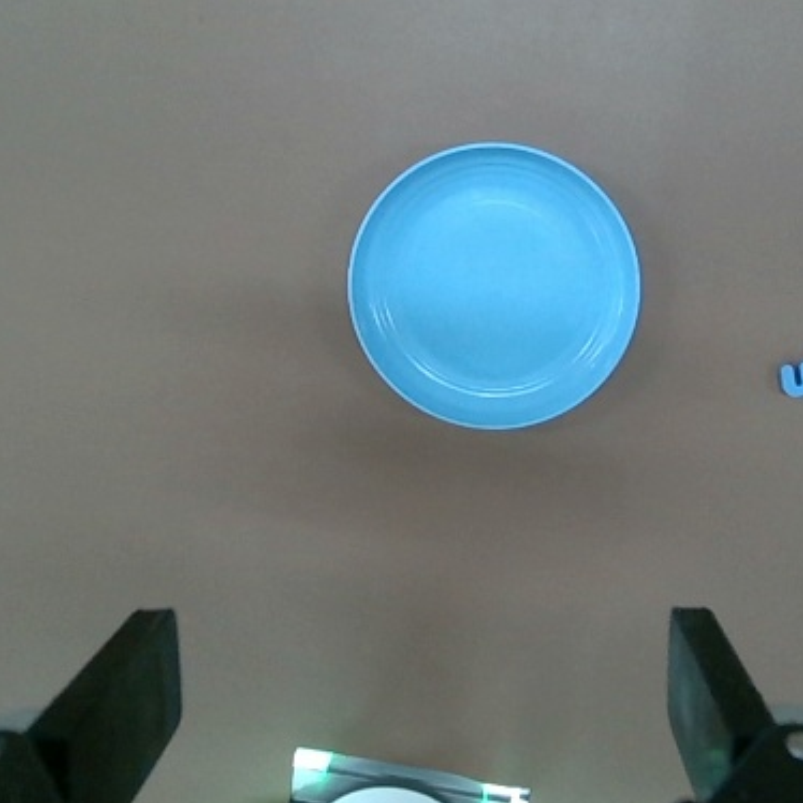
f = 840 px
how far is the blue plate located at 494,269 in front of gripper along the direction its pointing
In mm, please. 424 millimetres
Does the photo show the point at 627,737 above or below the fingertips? below
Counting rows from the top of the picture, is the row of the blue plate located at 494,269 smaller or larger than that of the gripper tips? smaller
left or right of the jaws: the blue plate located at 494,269 right
